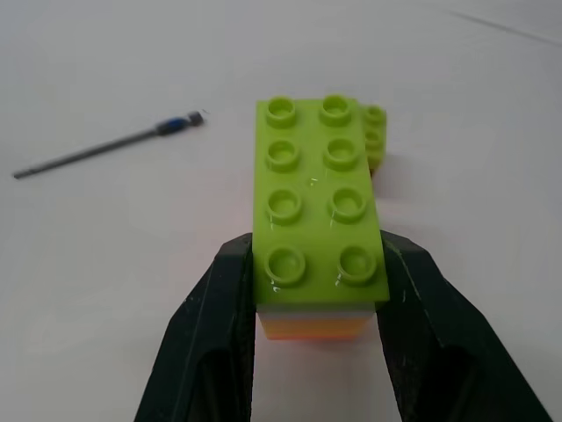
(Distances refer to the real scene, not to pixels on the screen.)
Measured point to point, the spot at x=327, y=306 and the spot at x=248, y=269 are 0.02 meters apart.
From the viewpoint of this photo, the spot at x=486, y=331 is 0.06 meters away.
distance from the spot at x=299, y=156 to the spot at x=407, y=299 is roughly 0.04 meters
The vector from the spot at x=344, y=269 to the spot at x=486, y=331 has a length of 0.03 meters.
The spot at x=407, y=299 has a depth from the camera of 0.07 meters.
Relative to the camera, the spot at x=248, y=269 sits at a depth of 0.07 meters.
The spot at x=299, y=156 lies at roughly 0.09 meters from the camera.
